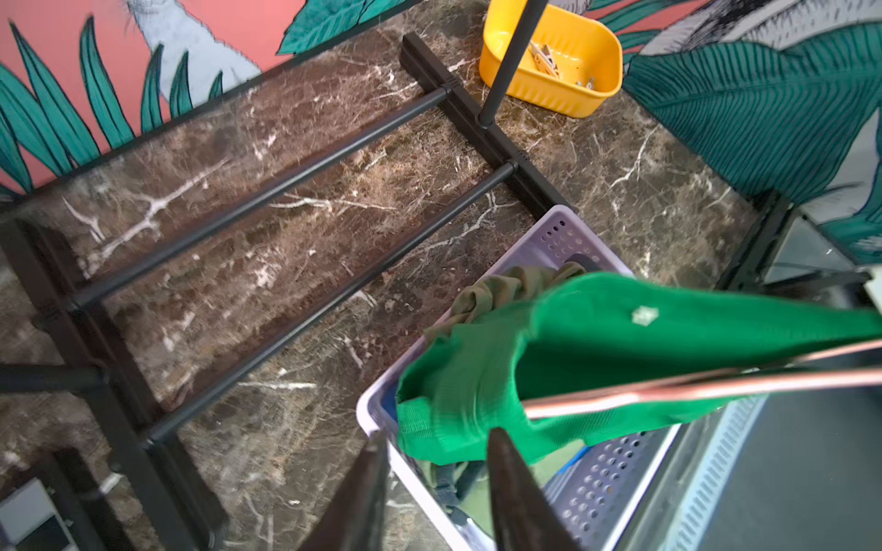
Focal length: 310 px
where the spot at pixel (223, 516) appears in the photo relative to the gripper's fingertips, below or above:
below
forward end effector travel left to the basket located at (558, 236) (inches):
13.0
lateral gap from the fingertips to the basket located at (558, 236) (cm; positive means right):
+17.1
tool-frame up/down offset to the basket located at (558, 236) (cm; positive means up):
-6.6
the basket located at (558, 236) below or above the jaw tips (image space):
above
